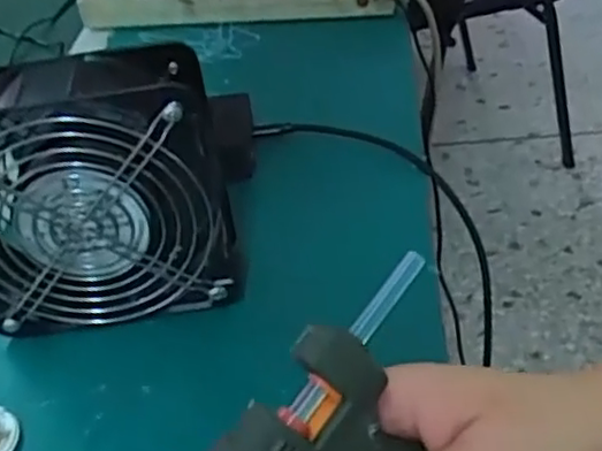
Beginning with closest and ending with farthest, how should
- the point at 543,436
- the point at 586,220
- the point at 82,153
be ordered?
1. the point at 543,436
2. the point at 82,153
3. the point at 586,220

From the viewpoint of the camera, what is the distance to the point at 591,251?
1.459 m

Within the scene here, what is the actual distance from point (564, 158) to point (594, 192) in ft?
0.381

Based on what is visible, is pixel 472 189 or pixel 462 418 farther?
pixel 472 189

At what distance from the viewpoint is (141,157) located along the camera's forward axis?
0.366 meters

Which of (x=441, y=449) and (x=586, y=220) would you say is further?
(x=586, y=220)

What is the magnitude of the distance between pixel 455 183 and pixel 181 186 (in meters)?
1.326

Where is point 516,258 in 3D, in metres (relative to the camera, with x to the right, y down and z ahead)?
(0.409, 0.062, 1.459)

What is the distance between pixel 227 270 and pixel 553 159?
140.7cm

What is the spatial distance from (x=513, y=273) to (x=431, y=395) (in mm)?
1189

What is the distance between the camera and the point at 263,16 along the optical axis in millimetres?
698

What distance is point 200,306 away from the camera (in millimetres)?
436

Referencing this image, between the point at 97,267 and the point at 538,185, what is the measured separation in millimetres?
1350

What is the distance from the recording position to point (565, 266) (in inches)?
56.56

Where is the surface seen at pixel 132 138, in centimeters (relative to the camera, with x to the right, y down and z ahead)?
(-8.0, -4.2, 35.9)

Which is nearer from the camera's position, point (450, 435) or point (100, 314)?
point (450, 435)

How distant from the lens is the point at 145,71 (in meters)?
0.384

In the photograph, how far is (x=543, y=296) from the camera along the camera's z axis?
54.41 inches

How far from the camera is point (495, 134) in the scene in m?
1.733

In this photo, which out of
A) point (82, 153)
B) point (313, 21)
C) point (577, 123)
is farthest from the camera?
point (577, 123)

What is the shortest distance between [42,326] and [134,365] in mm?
65

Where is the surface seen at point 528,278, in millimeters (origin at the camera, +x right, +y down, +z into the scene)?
(420, 99, 1412)

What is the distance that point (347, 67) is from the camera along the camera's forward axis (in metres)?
0.746
